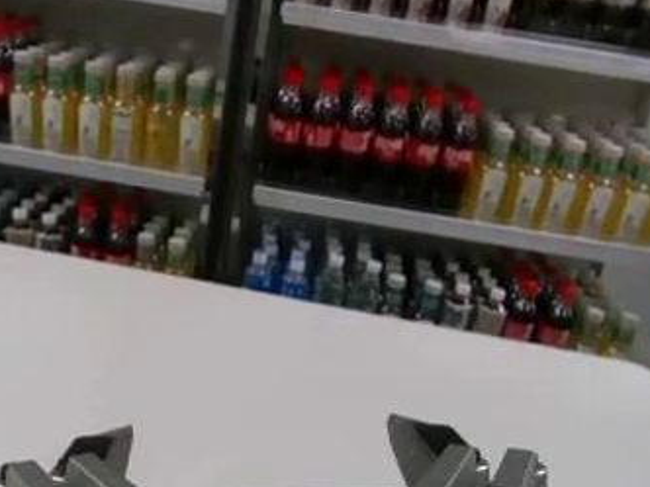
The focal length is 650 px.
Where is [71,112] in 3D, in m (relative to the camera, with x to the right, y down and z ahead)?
(-0.533, -0.275, 1.331)

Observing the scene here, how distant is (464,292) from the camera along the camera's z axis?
143.6 centimetres

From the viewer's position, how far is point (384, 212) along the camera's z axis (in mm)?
1366

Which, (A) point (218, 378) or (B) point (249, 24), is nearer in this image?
(A) point (218, 378)

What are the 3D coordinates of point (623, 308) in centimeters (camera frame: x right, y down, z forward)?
(68.1, 15.3, 157.2)

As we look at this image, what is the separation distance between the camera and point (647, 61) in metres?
1.32

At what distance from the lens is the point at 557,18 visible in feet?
4.37

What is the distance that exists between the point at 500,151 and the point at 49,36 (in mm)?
1055

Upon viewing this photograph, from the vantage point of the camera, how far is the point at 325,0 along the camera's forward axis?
51.92 inches

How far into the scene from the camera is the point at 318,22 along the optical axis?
1.27 metres

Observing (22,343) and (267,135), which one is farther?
(267,135)

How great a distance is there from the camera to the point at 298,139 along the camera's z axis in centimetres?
135.5

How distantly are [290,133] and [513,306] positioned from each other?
1.976 feet

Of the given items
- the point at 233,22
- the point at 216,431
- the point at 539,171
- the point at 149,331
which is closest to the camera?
the point at 216,431

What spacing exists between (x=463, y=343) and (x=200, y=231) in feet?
2.53

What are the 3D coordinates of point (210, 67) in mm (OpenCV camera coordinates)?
(-278, -418, 1564)

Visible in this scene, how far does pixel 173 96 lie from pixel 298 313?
0.86m

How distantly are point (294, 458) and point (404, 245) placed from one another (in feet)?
4.04

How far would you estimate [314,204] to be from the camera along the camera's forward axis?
1.36 m

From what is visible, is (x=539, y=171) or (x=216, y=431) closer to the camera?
(x=216, y=431)

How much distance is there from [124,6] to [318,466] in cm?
137.7

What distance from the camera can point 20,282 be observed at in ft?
1.88

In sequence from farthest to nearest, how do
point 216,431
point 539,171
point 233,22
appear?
point 539,171 → point 233,22 → point 216,431
